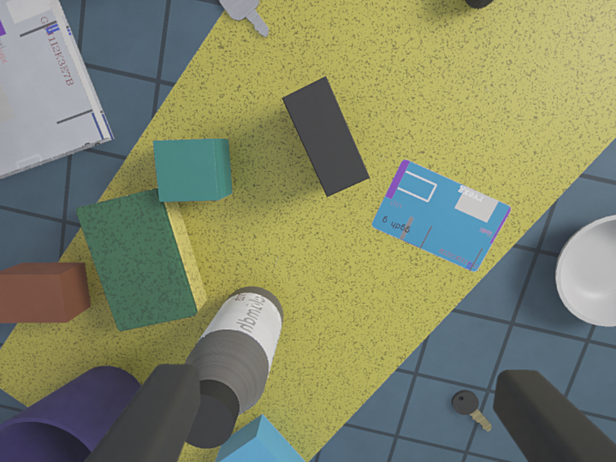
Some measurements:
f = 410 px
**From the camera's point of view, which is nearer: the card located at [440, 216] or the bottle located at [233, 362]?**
bottle

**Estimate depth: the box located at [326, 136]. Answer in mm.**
239

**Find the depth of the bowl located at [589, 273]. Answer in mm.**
299

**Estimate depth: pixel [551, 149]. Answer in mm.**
286

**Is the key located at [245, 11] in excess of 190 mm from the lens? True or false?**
true

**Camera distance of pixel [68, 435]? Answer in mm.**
332

